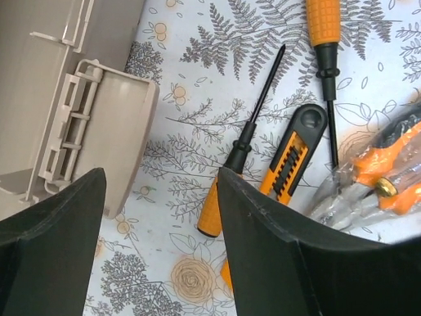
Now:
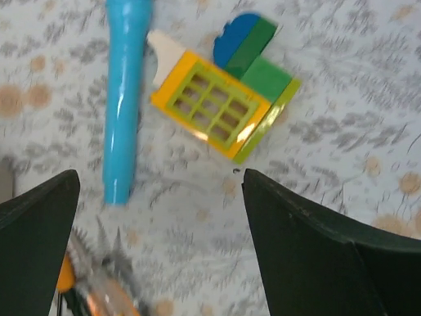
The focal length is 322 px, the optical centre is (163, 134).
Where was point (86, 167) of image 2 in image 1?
out of view
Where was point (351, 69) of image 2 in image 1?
out of view
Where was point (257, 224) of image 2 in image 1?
on the gripper
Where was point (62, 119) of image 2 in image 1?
out of view
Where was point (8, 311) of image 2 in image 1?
on the gripper
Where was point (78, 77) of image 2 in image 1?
out of view
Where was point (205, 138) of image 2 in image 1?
out of view
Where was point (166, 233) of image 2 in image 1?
out of view
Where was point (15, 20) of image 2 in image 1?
out of view
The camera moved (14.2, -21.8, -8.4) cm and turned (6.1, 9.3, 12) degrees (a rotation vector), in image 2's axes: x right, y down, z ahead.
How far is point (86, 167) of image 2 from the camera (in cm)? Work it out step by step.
Same point in image 1: out of view, so can't triangulate
Depth ≈ 35.7 cm
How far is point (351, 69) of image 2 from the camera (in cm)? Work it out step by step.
Same point in image 1: out of view, so can't triangulate
Depth ≈ 31.5 cm
